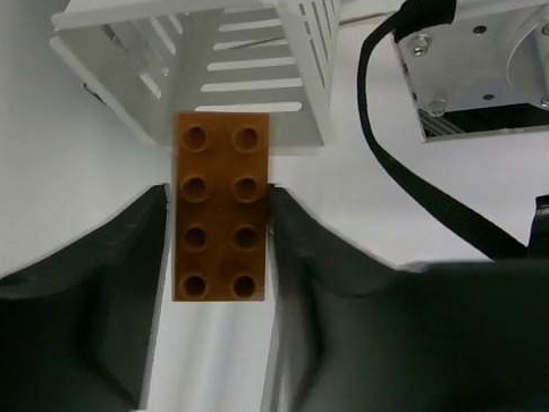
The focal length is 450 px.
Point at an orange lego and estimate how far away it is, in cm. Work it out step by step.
Location: (222, 148)
Edges: (221, 300), (223, 114)
Apparent span = √((223 − 221)² + (300 − 114)²) = 186 px
True span ≈ 5.7 cm
Distance = focal length × true span / apparent span = 450 × 5.7 / 186 = 13.8 cm
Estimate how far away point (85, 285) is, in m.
0.07
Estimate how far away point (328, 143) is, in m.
0.17
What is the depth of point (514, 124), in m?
0.30
